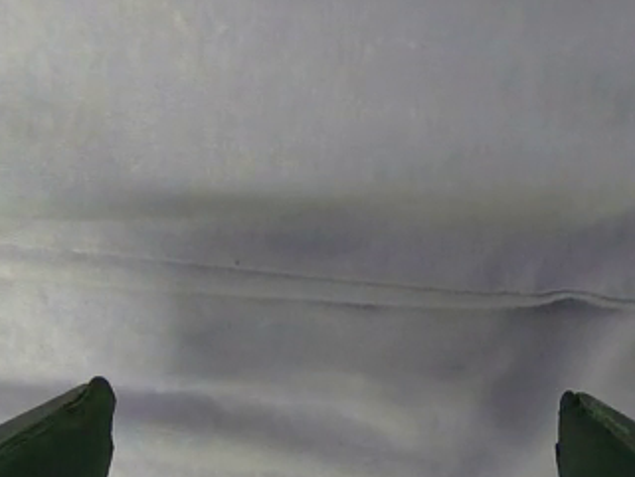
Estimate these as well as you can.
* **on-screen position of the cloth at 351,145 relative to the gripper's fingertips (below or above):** above
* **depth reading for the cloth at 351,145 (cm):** 15.6
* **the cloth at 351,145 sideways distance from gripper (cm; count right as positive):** 0.3
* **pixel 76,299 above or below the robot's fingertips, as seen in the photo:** above
